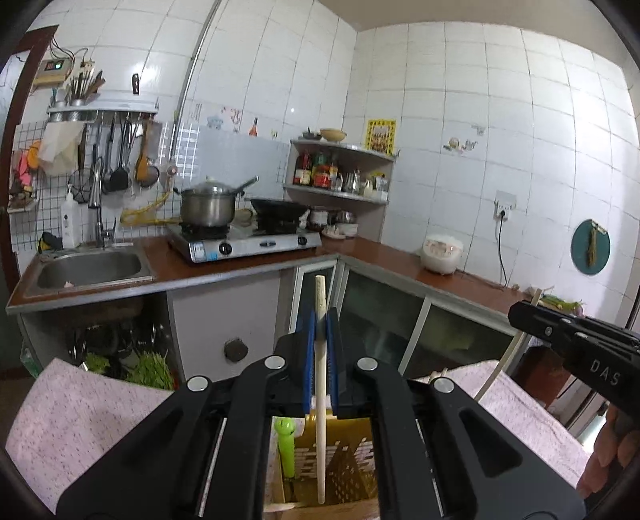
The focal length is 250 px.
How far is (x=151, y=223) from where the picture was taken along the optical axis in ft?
3.426

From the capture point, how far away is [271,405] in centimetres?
6.4

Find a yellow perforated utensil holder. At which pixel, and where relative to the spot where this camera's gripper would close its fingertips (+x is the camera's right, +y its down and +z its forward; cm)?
(344, 464), offset (2.9, 20.7, 7.8)

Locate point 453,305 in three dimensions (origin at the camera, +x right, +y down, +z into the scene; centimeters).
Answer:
(59.6, 22.3, 97.2)

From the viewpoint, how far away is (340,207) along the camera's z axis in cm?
191.3

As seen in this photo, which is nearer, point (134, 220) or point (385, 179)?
point (134, 220)

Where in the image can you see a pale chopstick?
(321, 380)

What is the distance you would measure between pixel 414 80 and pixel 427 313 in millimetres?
1674

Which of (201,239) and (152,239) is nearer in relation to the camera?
(201,239)

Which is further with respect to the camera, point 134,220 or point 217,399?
point 134,220

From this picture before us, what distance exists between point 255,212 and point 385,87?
1.433 m

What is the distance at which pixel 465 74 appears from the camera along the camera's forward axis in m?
1.179

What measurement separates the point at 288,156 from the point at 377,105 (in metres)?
0.849

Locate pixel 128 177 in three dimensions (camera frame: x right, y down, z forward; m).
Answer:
(-0.823, -0.334, 0.790)

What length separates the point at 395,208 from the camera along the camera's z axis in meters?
1.720

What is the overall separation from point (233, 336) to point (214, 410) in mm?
1100

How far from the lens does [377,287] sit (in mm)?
1275

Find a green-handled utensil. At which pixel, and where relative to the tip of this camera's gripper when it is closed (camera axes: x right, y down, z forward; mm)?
[286, 443], offset (-28, 131, 39)

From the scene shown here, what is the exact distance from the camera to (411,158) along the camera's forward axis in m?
1.586

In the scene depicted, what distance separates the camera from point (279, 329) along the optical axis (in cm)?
125.5
